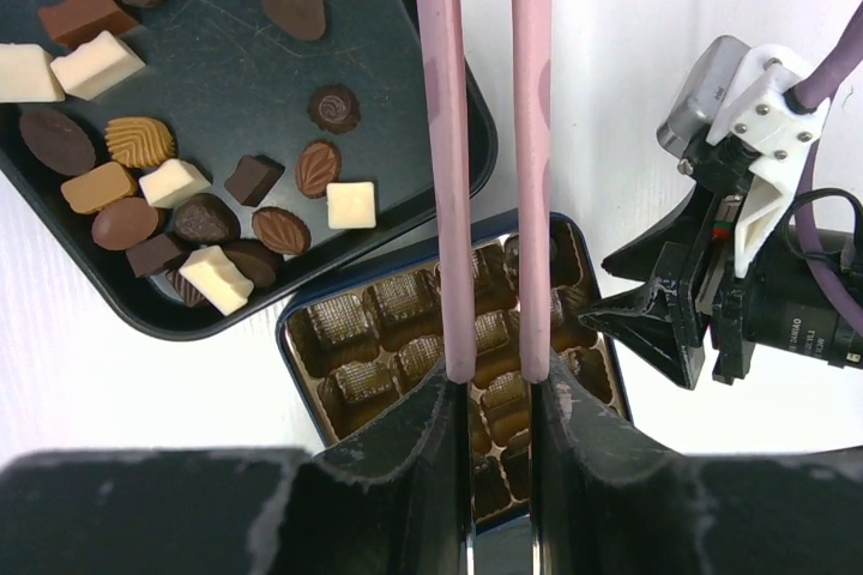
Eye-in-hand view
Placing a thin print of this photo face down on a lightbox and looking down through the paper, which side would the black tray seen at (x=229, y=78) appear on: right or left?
Right.
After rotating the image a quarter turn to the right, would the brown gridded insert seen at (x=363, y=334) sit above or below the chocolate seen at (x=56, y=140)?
Below.
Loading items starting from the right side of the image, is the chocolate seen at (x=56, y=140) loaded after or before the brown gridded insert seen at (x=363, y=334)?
After.
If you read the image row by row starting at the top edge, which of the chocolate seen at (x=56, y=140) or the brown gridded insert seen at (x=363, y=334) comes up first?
The chocolate.
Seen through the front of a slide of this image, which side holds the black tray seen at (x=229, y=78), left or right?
Left.
